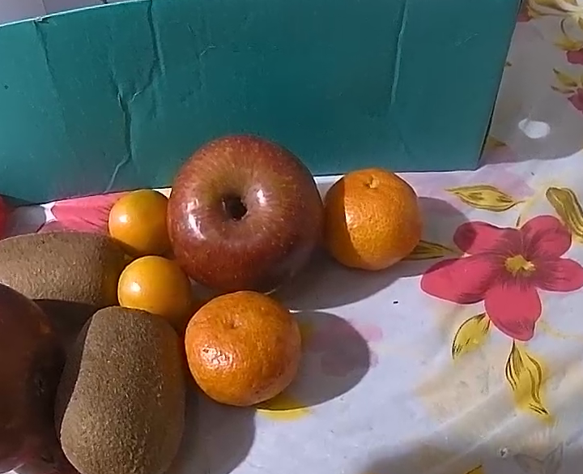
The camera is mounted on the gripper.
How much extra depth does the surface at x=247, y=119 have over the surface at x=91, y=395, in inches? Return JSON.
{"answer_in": 3.4}
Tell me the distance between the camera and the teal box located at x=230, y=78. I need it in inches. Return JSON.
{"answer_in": 10.3}
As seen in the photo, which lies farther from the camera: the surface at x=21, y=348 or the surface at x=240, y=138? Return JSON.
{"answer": "surface at x=240, y=138"}
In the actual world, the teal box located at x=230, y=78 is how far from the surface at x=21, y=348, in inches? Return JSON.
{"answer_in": 5.6}
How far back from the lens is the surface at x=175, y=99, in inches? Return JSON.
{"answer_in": 10.5}
